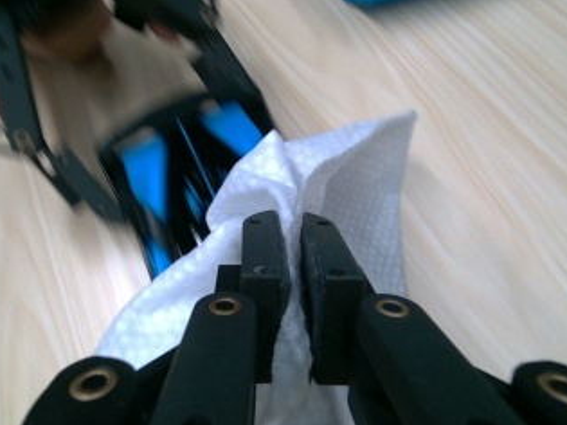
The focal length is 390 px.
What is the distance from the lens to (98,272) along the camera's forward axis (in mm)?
155

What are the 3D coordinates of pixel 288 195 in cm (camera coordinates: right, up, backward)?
(0.1, 0.4, -9.3)

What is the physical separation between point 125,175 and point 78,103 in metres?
0.087

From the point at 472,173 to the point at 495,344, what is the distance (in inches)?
2.69

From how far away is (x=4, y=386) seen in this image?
13.5 centimetres

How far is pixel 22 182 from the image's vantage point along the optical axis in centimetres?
17.7

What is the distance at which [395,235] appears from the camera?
130 millimetres

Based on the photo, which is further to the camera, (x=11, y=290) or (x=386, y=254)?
(x=11, y=290)

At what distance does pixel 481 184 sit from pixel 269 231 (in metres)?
0.117

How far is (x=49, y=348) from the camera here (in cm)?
14.1

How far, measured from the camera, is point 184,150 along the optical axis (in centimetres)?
14.7

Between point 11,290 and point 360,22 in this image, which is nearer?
point 11,290

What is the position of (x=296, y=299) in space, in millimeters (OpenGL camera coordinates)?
(3, -19, -86)

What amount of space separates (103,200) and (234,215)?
0.071 metres

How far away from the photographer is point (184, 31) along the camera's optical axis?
0.157 metres

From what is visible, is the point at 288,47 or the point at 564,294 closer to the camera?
the point at 564,294

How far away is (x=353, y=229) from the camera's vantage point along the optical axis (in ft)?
0.387

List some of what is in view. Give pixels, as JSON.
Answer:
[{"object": "white wipe", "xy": [333, 189]}]
